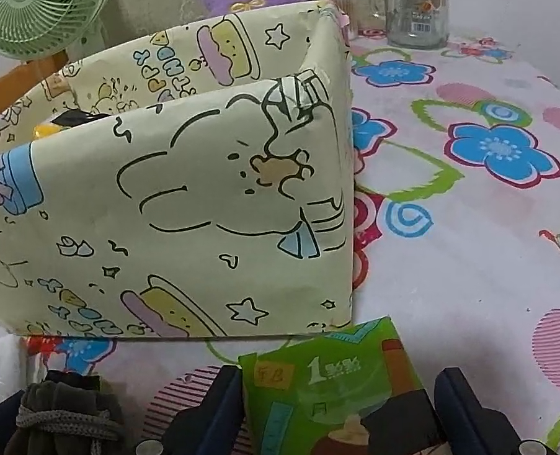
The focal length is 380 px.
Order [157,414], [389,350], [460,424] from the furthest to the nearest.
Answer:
[157,414]
[389,350]
[460,424]

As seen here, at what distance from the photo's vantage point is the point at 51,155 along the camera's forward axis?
0.090 meters

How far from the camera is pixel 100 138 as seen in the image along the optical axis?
0.087 meters

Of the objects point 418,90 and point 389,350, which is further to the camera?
point 418,90

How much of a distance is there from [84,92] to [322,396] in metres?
0.247

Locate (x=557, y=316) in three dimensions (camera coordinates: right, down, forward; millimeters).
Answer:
(111, 33, 122)

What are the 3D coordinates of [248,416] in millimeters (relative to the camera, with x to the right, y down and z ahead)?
(-10, 54, 101)

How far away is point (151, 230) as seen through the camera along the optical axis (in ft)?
0.350

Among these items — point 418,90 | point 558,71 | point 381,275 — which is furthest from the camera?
point 558,71

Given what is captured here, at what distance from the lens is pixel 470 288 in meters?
0.143

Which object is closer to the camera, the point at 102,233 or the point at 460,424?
the point at 460,424

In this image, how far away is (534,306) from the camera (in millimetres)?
128

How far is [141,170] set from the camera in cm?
9.2

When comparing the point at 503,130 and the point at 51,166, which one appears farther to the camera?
the point at 503,130

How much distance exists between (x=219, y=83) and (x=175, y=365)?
0.161 meters

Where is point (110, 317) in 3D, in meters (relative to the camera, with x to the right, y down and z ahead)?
(-0.069, 0.033, 0.140)

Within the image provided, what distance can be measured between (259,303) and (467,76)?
33.0 cm

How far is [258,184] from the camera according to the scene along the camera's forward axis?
0.304 feet

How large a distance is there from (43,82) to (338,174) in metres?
0.231

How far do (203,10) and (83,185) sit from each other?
0.564 metres

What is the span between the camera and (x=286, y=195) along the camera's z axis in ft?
0.310

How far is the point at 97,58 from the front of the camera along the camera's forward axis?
0.216m
